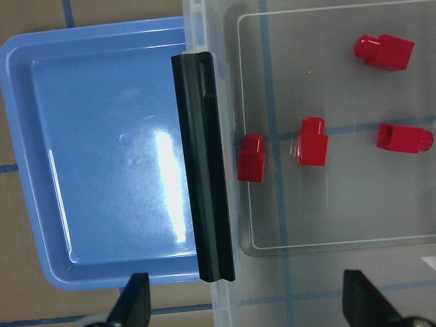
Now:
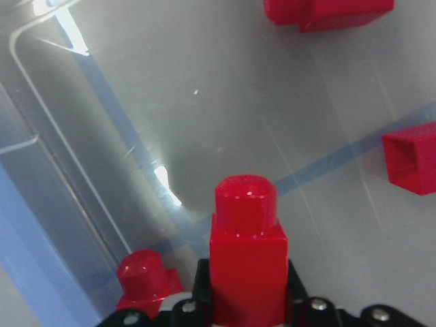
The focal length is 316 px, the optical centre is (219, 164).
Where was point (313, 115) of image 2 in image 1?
[354, 103]
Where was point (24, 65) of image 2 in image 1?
[238, 29]
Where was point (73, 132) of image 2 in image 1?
[245, 68]
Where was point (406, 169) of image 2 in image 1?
[385, 140]
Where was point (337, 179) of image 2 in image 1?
[353, 137]
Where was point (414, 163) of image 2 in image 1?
[390, 137]
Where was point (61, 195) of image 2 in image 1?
[228, 94]
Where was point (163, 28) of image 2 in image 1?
[306, 38]
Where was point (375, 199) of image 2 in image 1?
[366, 154]
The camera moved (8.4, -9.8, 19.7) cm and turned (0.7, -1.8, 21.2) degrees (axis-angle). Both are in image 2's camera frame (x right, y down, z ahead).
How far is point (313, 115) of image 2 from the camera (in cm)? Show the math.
Same point in image 1: (354, 103)
Lens distortion: small
Corrected for the turn = (354, 103) rotated by (-0.7, 1.8, -21.2) degrees = (334, 59)
Shift in y = 59 - 115 = -56 px
Pixels from centre = 59 - 164 = -105 px
Depth = (focal length * move down - pixels from centre * move ahead) / shift = (316 * (-9.8) - (-105) * 19.7) / (-56) = (-3096.8 - (-2068.5)) / (-56) = -1028.3 / (-56) = 18.4 cm
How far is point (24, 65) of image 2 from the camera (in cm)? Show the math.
Same point in image 1: (238, 29)
Lens distortion: small
Corrected for the turn = (238, 29) rotated by (-0.7, 1.8, -21.2) degrees = (198, 34)
Shift in x = 198 - 24 = 174 px
Pixels from centre = 198 - 219 = -21 px
Depth = (focal length * move right - pixels from centre * move ahead) / shift = (316 * 8.4 - (-21) * 19.7) / 174 = (2654.4 - (-413.7)) / 174 = 3068.1 / 174 = 17.6 cm
